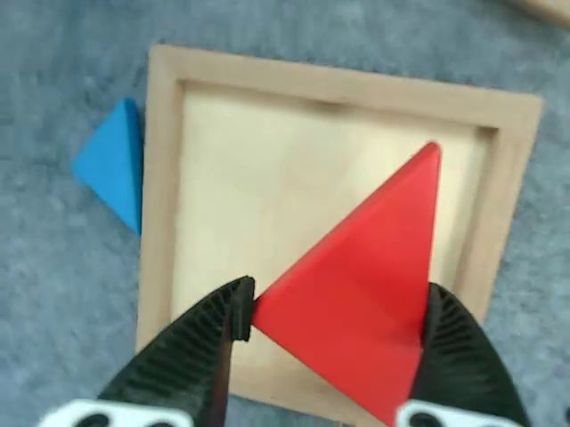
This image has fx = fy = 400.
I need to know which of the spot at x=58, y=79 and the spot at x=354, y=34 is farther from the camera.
the spot at x=58, y=79
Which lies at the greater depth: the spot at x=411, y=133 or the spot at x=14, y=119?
the spot at x=14, y=119
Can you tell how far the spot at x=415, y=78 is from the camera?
132 mm
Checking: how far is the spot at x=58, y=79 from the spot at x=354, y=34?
112 mm
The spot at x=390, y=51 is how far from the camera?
131 mm
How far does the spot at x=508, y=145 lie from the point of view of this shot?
123 mm
